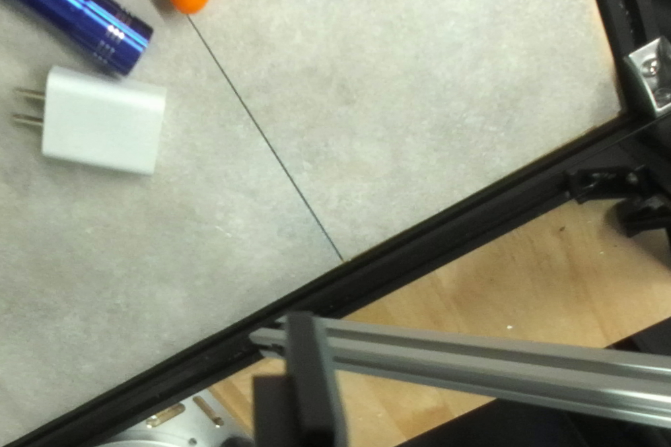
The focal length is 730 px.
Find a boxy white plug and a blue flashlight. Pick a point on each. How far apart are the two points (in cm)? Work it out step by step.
Boxy white plug: pixel (99, 122), depth ≈ 32.5 cm
Blue flashlight: pixel (89, 27), depth ≈ 30.7 cm
Difference across the image ≈ 3.5 cm
Depth difference = 32.5 − 30.7 = 1.8 cm
Straight-line distance = √(difference across the image² + depth difference²) = √(3.5² + 1.8²) = 3.9 cm
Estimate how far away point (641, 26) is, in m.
0.34
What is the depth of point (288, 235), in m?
0.39
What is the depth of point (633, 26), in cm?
34.5
